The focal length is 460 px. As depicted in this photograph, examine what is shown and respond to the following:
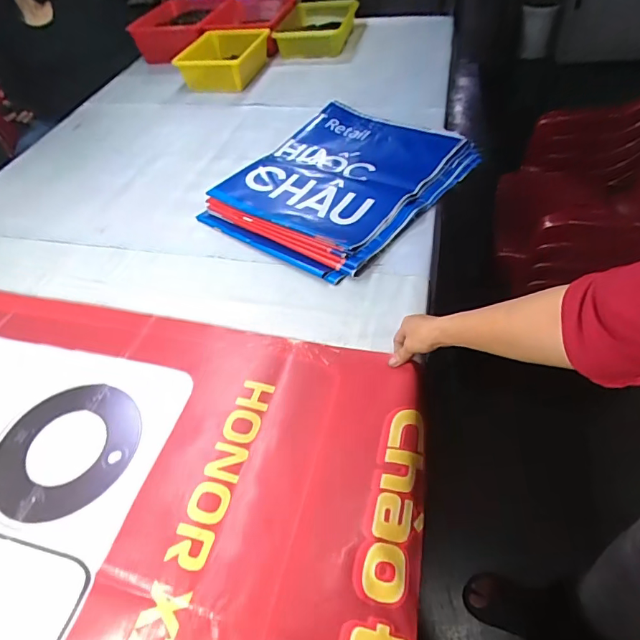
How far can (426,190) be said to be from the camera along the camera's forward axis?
1.024 meters

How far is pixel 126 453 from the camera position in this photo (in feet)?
2.048

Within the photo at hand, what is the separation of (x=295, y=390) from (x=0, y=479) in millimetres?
419

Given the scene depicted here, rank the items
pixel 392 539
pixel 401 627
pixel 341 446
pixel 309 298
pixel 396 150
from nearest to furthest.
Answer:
pixel 401 627 < pixel 392 539 < pixel 341 446 < pixel 309 298 < pixel 396 150

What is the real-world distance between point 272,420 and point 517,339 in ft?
1.123

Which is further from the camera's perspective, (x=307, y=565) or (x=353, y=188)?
(x=353, y=188)

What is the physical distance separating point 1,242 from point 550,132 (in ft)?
4.978

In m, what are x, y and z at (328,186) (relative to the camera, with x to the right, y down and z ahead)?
(0.019, -0.304, 1.046)

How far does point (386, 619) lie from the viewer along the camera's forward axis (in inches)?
19.19

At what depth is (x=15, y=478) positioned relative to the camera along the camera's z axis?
0.619 metres

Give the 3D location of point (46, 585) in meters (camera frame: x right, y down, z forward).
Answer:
(-0.315, 0.306, 0.527)

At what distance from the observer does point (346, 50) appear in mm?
1989

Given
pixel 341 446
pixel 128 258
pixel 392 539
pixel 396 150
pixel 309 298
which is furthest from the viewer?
pixel 396 150

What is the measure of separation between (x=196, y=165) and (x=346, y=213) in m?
0.487

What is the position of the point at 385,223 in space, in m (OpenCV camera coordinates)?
(0.137, -0.201, 0.951)

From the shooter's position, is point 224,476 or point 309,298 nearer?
point 224,476

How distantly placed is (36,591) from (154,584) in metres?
0.142

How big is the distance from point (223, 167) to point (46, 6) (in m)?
1.107

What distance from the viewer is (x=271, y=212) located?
0.972 meters

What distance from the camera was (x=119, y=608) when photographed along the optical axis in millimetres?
499

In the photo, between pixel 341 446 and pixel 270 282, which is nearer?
pixel 341 446

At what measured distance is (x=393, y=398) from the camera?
66.5cm

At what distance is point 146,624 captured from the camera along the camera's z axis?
0.484 m
